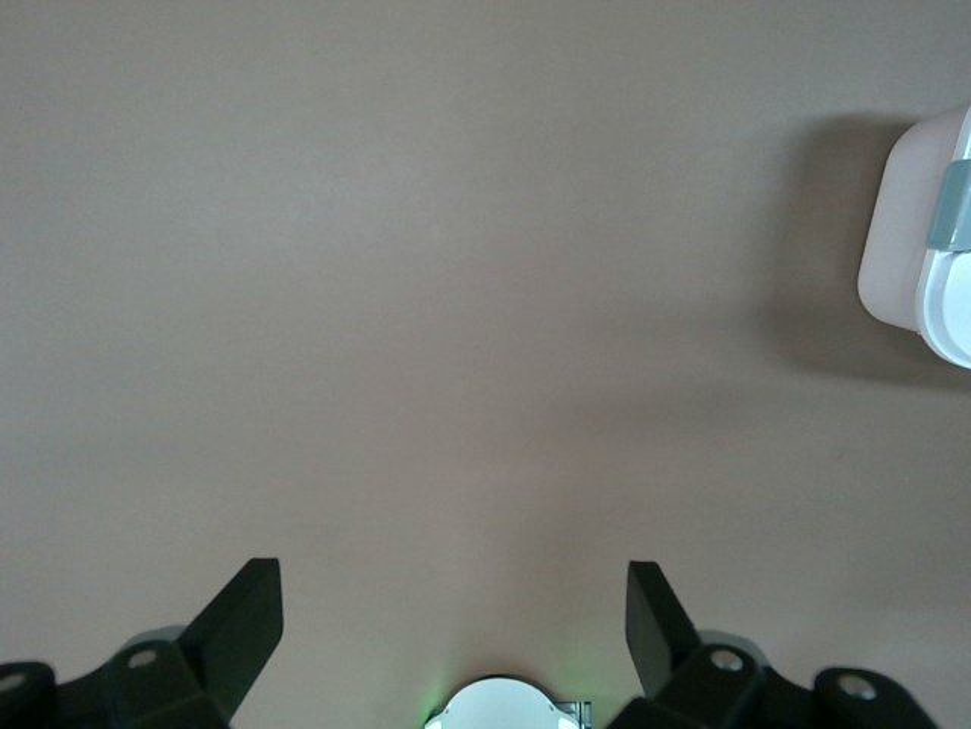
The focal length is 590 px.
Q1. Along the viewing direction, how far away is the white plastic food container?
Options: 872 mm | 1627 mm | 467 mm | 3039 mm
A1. 467 mm

